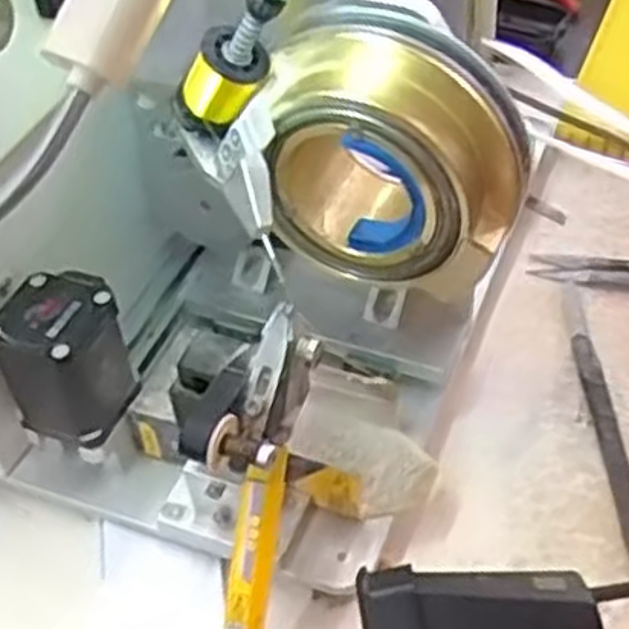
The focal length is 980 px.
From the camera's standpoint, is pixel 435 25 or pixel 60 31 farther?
pixel 435 25

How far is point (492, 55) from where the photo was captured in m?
0.617

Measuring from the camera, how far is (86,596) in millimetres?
439

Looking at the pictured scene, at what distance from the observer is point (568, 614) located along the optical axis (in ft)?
1.000

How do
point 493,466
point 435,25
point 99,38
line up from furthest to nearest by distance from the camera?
point 493,466, point 435,25, point 99,38

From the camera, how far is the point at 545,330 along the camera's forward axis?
1.747 feet

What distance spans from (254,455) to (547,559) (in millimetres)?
174

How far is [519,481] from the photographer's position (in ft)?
1.547

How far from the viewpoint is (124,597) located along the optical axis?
1.426 ft

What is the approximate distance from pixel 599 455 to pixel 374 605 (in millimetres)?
203

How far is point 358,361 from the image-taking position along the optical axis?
0.485m

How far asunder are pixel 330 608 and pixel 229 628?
7.0 centimetres

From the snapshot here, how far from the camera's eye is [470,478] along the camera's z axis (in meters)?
0.471

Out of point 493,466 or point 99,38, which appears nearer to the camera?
point 99,38

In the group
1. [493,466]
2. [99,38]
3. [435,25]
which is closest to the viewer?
[99,38]

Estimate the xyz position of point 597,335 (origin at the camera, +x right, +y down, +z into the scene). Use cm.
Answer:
(15.5, 1.1, 52.6)

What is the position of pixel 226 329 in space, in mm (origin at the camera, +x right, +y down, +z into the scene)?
(-44, 7, 504)

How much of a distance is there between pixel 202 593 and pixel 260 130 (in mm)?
201

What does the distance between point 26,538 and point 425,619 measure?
22.5cm

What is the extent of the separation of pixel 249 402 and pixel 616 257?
0.984 ft

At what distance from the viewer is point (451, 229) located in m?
0.382

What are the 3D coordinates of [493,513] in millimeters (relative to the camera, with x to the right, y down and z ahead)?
(85, 93, 458)
